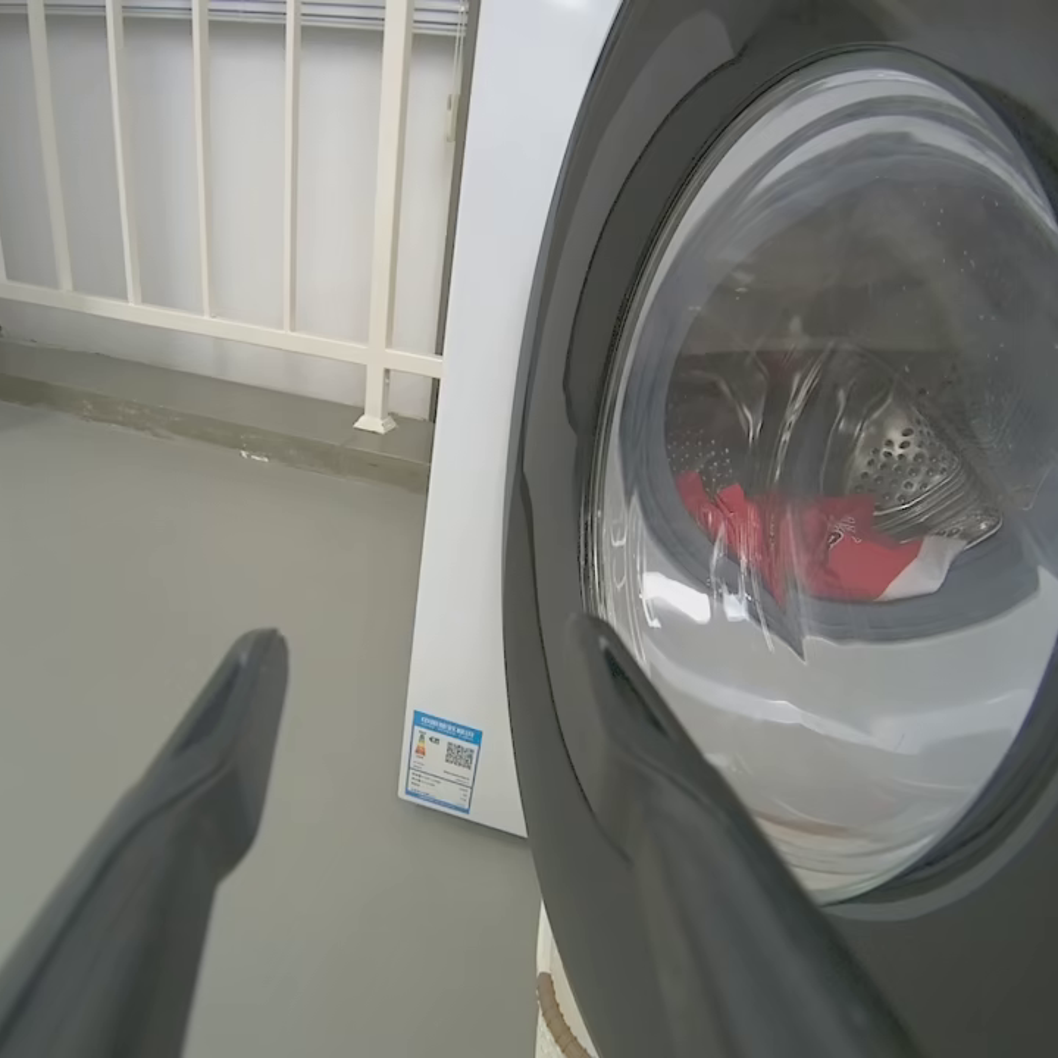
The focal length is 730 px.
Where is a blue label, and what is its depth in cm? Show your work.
Position in the image: (443, 760)
Edges: (406, 757), (477, 769)
Span in the image = √((477 − 406)² + (769 − 757)²) = 72 px
Actual span ≈ 6.2 cm
Depth = focal length × actual span / span in the image = 730 × 6.2 / 72 = 62.9 cm
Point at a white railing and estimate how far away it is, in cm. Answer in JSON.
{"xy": [197, 219], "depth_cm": 118.2}
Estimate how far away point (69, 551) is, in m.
0.947
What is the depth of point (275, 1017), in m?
0.488
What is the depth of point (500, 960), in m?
0.544
